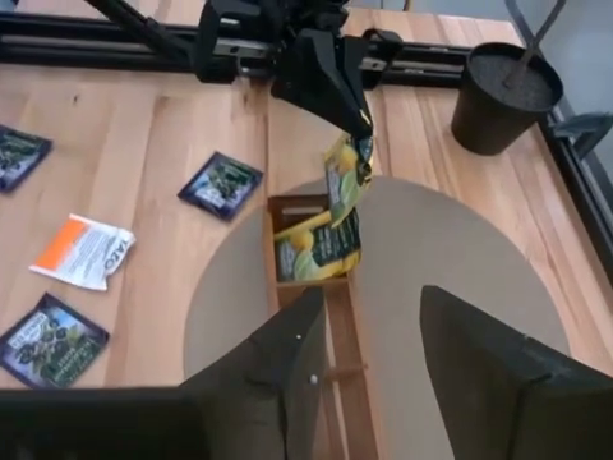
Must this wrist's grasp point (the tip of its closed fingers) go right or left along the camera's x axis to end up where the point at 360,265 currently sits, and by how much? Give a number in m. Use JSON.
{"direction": "right", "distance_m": 0.039}

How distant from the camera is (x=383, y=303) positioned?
0.413m

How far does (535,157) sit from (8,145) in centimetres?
63.7

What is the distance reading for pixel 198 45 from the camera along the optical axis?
0.275m

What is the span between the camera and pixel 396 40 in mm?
350

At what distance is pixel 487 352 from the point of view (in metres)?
0.068

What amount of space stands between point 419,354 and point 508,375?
1.150ft

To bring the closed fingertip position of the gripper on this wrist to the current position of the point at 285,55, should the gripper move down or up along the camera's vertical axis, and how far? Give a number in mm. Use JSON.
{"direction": "up", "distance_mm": 143}

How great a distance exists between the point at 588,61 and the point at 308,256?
8.293ft

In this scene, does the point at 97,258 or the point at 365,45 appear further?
the point at 97,258

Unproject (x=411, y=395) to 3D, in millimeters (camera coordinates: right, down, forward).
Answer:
(96, 151, 369)

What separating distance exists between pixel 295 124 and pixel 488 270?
29.2 centimetres

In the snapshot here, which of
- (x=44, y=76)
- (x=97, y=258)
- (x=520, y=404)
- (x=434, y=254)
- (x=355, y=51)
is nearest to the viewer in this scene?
(x=520, y=404)

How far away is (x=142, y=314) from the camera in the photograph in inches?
15.34

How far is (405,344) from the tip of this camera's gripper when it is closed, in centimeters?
30.9

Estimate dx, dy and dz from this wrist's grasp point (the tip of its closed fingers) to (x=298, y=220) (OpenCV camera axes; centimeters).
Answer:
(-2.6, -2.8, 29.4)

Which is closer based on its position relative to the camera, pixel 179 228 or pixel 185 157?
pixel 179 228

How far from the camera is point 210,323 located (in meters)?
0.390

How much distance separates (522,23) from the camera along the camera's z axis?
7.419 feet

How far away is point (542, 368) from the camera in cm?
6.1

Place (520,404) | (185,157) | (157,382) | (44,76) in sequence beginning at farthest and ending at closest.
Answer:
(44,76) → (185,157) → (157,382) → (520,404)

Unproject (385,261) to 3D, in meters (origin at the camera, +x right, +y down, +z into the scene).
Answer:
(0.085, 0.033, 0.438)

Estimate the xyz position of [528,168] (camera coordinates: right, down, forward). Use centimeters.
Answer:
(29.5, -8.3, 52.9)

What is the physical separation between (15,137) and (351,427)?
46.4cm

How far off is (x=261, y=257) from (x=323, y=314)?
0.344 m

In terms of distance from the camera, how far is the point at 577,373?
0.059 metres

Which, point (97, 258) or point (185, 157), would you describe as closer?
point (97, 258)
